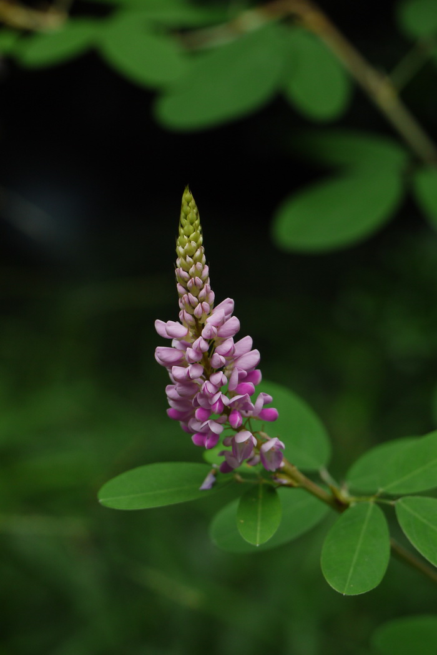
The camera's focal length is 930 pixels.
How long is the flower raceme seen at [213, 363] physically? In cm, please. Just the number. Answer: 6.3
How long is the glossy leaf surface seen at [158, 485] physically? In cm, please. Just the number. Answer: 3.2
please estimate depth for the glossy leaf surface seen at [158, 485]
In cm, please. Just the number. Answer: 22.8
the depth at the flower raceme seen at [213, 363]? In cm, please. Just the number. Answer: 21.0
